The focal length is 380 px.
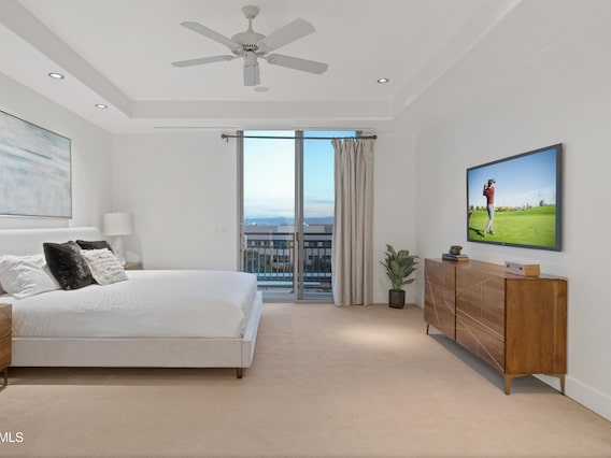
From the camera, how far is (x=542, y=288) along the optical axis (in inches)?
106

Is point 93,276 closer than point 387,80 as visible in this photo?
Yes

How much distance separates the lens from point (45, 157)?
3.84 meters

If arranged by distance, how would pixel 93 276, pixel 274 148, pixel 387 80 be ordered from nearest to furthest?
pixel 93 276 → pixel 387 80 → pixel 274 148

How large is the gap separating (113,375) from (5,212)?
1.77m

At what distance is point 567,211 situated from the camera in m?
2.72

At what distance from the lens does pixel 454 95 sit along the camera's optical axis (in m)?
3.90

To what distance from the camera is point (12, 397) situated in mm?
2549

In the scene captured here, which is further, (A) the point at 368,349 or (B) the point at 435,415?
(A) the point at 368,349

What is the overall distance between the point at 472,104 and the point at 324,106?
1.76m

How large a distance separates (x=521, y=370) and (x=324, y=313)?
2.70m

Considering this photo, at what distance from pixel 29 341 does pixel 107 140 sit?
11.0 ft

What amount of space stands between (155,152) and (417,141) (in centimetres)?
386

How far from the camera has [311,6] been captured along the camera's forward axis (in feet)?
8.98

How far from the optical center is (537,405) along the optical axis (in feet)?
8.41

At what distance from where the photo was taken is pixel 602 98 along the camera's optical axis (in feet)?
8.02

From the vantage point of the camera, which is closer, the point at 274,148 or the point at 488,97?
the point at 488,97

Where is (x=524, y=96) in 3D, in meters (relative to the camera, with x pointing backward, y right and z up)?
(-3.18, 1.79, 1.09)

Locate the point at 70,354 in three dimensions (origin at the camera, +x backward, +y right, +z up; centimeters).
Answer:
(-285, -180, -96)

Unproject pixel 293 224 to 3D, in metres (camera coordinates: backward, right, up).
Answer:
(-5.76, -0.19, 0.07)

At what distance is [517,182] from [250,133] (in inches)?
145

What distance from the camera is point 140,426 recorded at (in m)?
2.22

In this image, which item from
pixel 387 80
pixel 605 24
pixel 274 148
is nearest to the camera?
pixel 605 24
